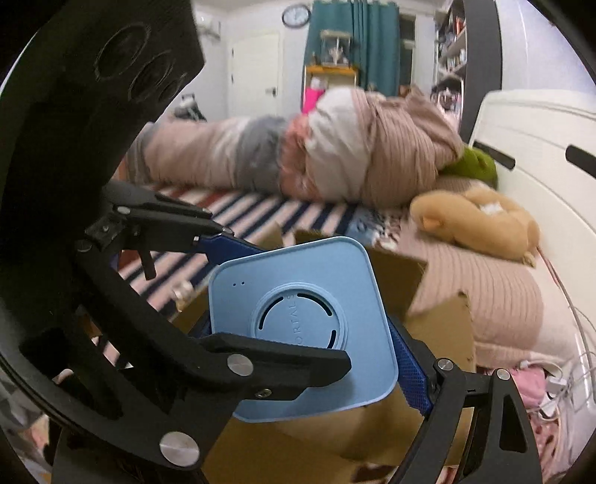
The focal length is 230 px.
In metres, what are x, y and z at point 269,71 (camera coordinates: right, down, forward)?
(-0.390, -2.563, 2.443)

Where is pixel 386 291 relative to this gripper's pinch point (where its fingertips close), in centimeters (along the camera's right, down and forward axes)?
(8.5, -0.1, 8.0)

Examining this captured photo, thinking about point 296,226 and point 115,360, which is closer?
point 115,360

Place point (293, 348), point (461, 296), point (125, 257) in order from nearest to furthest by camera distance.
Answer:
point (293, 348), point (461, 296), point (125, 257)

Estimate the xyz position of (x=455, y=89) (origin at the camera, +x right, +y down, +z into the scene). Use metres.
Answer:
(1.359, -1.425, 1.233)

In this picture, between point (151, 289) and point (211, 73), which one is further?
point (211, 73)

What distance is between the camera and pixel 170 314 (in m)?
0.334

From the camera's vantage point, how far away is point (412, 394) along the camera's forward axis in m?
0.068

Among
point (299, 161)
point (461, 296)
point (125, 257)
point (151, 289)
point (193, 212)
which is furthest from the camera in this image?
point (299, 161)

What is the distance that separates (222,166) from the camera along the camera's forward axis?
0.665 metres

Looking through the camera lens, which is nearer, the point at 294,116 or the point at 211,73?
the point at 294,116

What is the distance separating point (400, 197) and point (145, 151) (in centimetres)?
92.5

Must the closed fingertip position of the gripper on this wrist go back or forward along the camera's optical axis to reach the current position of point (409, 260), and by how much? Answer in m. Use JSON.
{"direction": "forward", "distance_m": 0.052}

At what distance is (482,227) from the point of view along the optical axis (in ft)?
1.093

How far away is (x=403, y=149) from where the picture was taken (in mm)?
494

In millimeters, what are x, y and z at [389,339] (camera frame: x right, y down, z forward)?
(38, 36, 86)

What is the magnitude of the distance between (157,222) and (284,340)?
81 mm

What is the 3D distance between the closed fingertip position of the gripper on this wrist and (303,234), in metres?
0.107

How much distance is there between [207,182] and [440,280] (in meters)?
0.734

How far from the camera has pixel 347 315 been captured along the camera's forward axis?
0.093m

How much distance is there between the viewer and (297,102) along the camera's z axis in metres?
2.637

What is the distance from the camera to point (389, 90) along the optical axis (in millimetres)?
2022

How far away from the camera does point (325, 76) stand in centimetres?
217.9

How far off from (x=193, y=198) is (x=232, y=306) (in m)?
0.710

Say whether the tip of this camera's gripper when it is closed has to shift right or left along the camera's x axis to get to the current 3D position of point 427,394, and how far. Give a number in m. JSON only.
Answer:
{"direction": "right", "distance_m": 0.043}

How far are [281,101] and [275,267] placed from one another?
3366mm

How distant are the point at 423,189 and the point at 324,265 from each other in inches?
23.22
